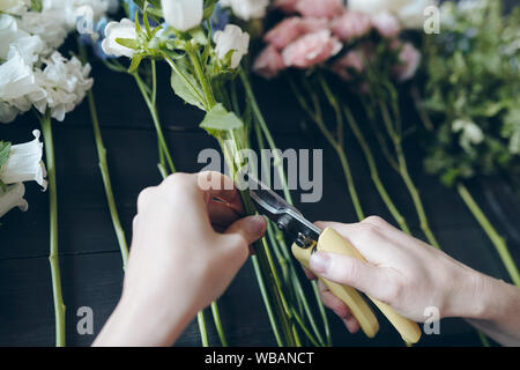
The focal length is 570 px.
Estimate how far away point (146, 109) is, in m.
0.586
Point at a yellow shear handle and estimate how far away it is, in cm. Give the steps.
Position in the image: (351, 251)
Endpoints: (318, 241), (413, 342)
Span in the image = sqrt((413 - 318)^2 + (342 - 241)^2) = 139 px
True span ≈ 10.6 cm
Depth = focal length * true span / span in the image = 570 * 10.6 / 139 = 43.5 cm
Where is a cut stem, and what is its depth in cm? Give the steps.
Position in the image: (54, 232)
Endpoints: (47, 112), (61, 346)
Span in the image = sqrt((61 - 47)^2 + (346 - 112)^2) = 234 px
True span ≈ 18.6 cm
Depth = focal length * true span / span in the image = 570 * 18.6 / 234 = 45.3 cm
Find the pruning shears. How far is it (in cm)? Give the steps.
Position in the image: (326, 244)
Endpoints: (250, 175), (409, 343)
Span in the image = sqrt((409 - 250)^2 + (343 - 175)^2) = 231 px
True span ≈ 18.5 cm
Depth = focal length * true span / span in the image = 570 * 18.5 / 231 = 45.6 cm
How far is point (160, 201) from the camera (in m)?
0.396
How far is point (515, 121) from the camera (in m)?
0.664
